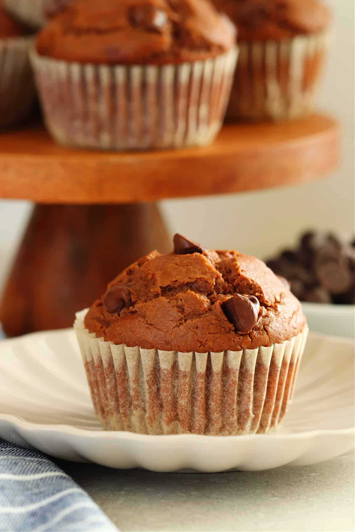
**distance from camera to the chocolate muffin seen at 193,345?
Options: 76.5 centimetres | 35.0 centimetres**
35.0 centimetres

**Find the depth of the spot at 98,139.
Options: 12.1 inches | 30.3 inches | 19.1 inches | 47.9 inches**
19.1 inches

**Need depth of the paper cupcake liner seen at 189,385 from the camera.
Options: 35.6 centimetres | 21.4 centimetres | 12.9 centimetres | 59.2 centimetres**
35.6 centimetres

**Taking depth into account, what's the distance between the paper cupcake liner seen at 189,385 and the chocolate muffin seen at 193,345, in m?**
0.014 metres

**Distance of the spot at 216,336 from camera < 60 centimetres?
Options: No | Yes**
Yes

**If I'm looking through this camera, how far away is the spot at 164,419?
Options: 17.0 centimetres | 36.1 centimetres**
36.1 centimetres

